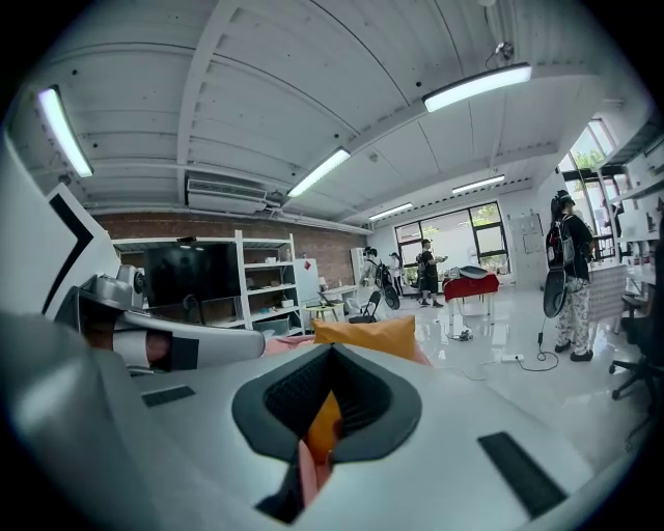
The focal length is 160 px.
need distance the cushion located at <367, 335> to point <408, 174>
3.31 meters
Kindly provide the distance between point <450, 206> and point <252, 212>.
5.08 meters
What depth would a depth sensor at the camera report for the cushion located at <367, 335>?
0.47 meters
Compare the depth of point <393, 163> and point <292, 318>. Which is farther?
point <292, 318>
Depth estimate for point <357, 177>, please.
2.73 meters
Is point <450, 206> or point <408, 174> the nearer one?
point <408, 174>
